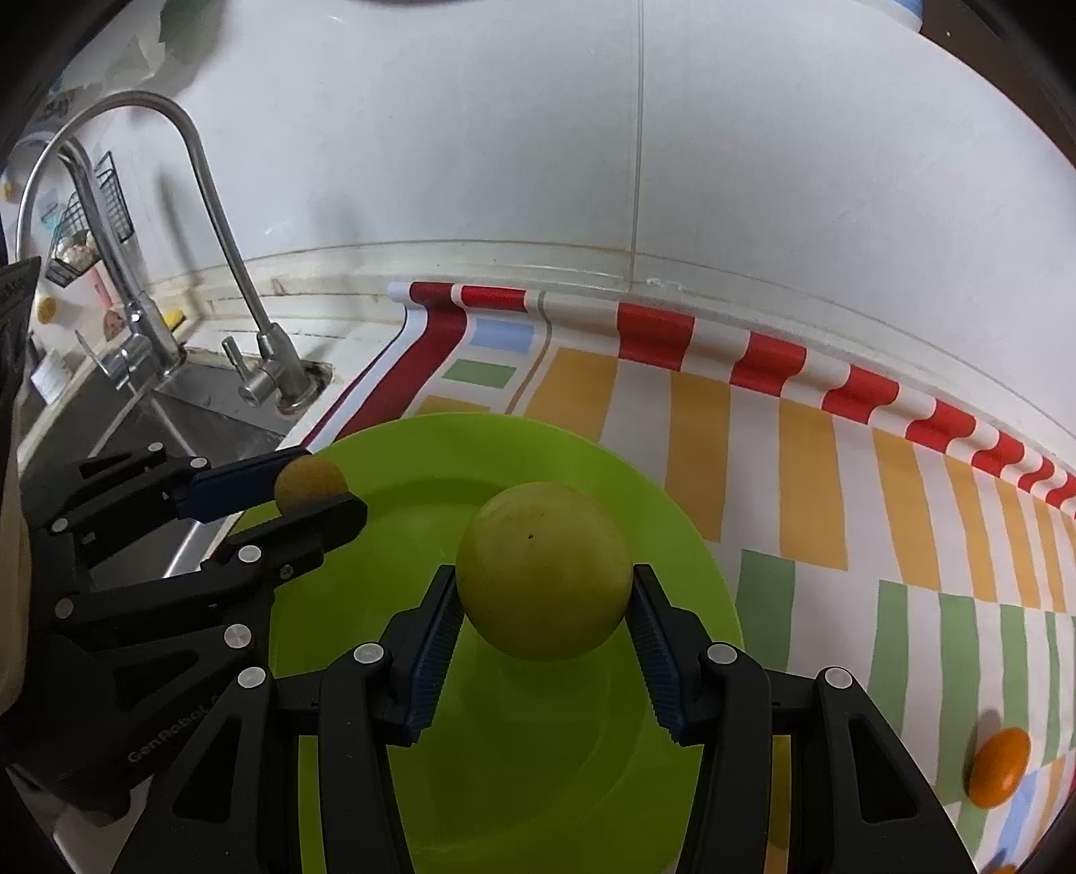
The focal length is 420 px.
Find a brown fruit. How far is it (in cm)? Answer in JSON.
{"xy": [305, 479], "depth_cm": 12.8}
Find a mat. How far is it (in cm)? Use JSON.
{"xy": [808, 471], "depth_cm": 18.7}
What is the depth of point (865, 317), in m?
0.179
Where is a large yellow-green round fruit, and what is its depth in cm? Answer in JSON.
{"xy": [545, 569], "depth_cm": 9.0}
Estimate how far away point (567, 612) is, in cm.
9.0
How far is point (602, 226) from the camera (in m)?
0.205
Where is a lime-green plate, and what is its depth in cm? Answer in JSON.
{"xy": [539, 774], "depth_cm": 11.0}
